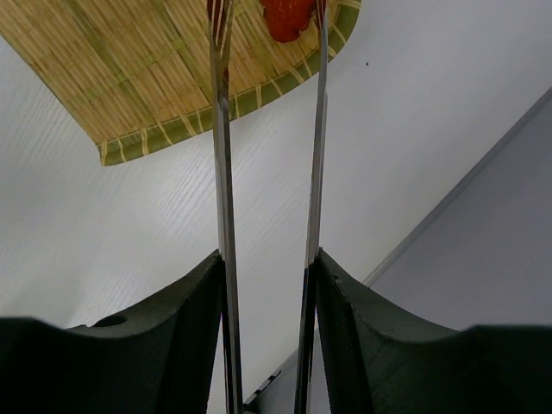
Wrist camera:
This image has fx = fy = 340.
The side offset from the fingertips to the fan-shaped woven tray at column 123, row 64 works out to 9.4 centimetres left.
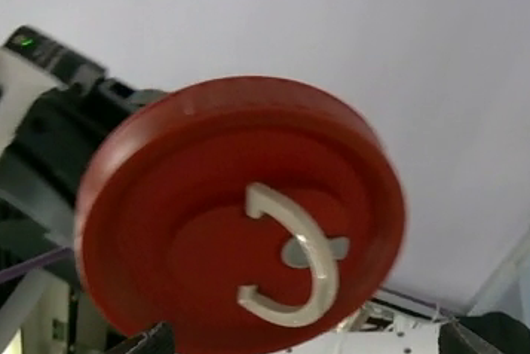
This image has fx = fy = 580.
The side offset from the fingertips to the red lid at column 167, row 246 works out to 4.7 centimetres left.
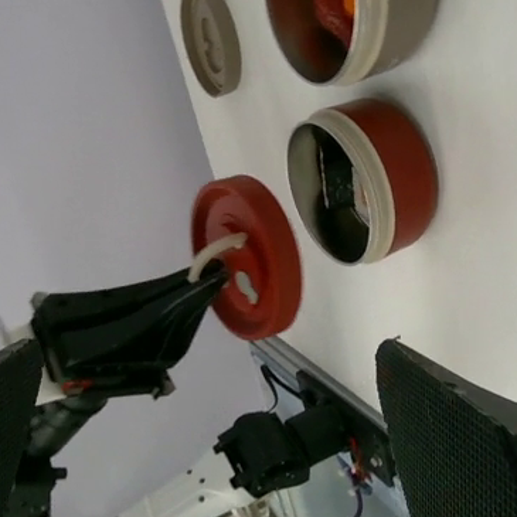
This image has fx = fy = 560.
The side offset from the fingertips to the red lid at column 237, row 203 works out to 1.6 centimetres right.
